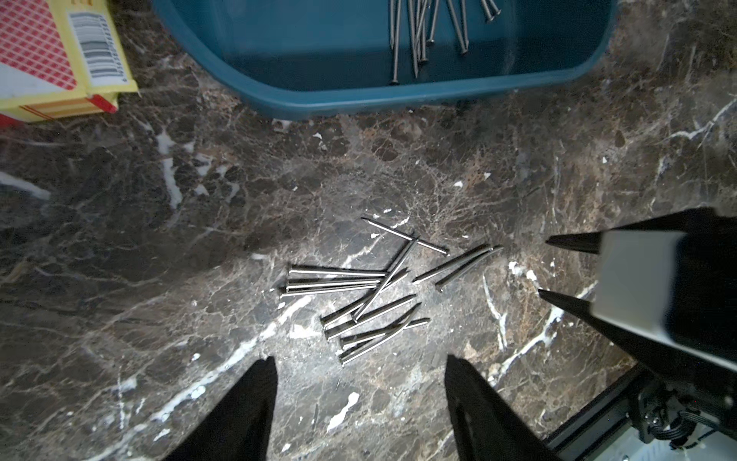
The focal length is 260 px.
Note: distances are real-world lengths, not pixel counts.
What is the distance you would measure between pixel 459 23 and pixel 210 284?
24.1 centimetres

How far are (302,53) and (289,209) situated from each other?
0.09 meters

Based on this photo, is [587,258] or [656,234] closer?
[656,234]

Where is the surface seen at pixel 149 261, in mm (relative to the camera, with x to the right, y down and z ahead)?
(-118, 19, 144)

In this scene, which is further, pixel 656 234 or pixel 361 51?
pixel 361 51

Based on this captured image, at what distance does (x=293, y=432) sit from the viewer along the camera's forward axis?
17.6cm

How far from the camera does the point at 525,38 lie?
0.656 ft

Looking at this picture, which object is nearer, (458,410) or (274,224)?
(458,410)

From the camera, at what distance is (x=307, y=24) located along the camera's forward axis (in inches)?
6.28

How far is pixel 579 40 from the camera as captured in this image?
163mm

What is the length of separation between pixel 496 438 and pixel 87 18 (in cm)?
20.9

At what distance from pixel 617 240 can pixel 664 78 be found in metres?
0.35

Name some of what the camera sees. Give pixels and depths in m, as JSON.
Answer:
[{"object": "storage box", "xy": [359, 98], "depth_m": 0.107}, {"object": "desktop", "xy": [139, 247], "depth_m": 0.142}]

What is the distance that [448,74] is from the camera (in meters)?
0.19

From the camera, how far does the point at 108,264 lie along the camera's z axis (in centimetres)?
13.8

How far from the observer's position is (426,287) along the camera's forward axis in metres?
0.20

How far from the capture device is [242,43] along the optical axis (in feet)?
0.49

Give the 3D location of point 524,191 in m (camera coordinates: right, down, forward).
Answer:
(0.144, -0.027, 0.229)
